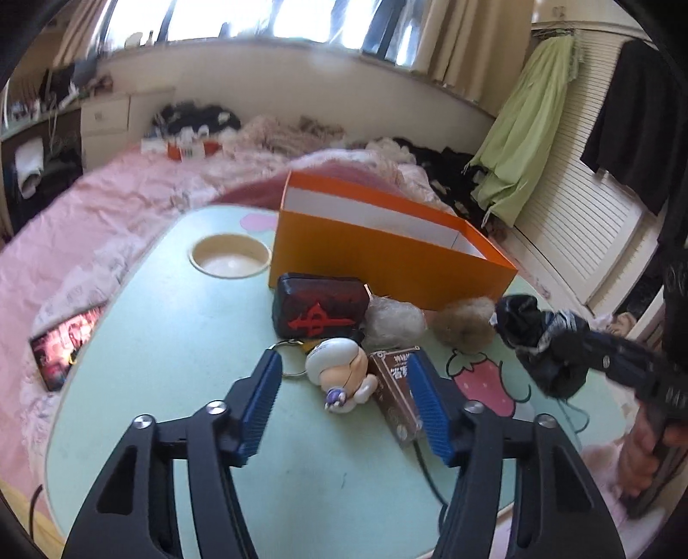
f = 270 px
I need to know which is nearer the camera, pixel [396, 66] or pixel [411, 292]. pixel [411, 292]
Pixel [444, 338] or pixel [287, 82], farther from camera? pixel [287, 82]
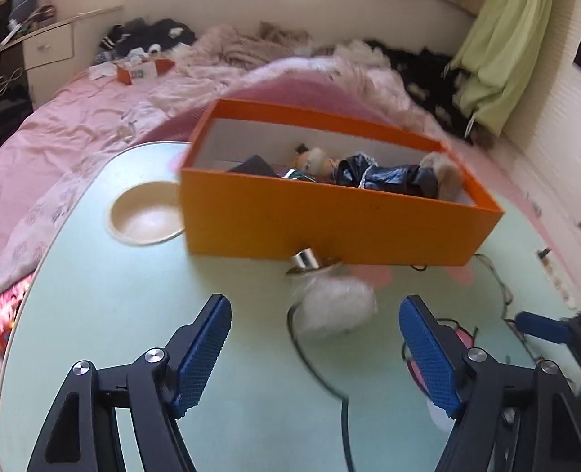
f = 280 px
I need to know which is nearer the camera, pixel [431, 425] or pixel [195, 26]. pixel [431, 425]
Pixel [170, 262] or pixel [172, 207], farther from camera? pixel [172, 207]
